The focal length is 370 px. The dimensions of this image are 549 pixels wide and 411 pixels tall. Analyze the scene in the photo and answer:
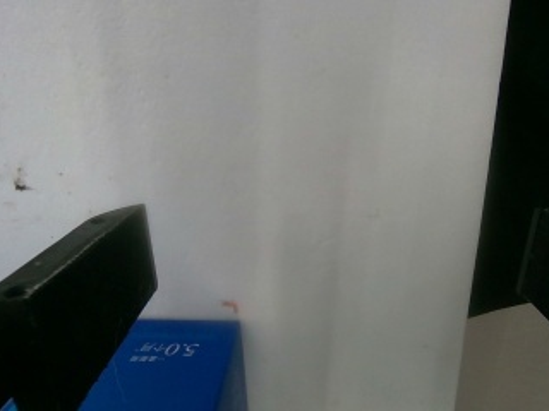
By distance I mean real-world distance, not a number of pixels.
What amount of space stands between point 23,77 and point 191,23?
0.092 m

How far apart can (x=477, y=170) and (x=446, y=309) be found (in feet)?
0.286

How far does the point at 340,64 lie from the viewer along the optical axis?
183 mm

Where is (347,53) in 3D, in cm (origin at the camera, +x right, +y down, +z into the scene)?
(3.6, -7.5, 18.1)

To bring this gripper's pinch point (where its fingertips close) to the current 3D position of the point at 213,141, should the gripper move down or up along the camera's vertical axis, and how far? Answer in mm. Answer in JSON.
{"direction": "up", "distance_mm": 42}

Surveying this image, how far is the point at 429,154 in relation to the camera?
7.60 inches

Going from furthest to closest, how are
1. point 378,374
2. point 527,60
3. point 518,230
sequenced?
point 518,230 > point 527,60 > point 378,374

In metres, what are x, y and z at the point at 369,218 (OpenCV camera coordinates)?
(0.054, 0.007, 0.207)

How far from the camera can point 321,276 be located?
0.220 meters

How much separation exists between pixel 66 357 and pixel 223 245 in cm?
15.2

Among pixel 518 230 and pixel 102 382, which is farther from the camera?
pixel 518 230

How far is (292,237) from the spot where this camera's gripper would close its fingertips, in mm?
101

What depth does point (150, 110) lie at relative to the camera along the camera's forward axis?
0.197 metres

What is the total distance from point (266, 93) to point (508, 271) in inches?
11.43

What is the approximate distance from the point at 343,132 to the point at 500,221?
0.222 metres

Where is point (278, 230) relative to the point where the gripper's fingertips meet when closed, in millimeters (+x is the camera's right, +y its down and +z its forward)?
(-14, 7, 100)

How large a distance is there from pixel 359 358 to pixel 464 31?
19.7cm

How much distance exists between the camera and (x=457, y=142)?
0.190 metres

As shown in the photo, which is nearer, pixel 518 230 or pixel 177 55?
pixel 177 55

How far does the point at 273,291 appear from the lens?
22.5 cm

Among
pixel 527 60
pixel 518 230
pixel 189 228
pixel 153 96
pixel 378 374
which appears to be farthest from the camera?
pixel 518 230

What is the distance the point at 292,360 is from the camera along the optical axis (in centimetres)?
23.9

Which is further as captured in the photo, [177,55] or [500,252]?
[500,252]

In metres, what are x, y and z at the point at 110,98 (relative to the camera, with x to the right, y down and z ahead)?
(-0.084, -0.055, 0.197)

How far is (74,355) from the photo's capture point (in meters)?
0.068

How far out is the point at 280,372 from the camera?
0.798 ft

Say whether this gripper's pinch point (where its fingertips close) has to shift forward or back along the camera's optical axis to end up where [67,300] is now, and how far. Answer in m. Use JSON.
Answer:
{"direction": "back", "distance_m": 0.046}
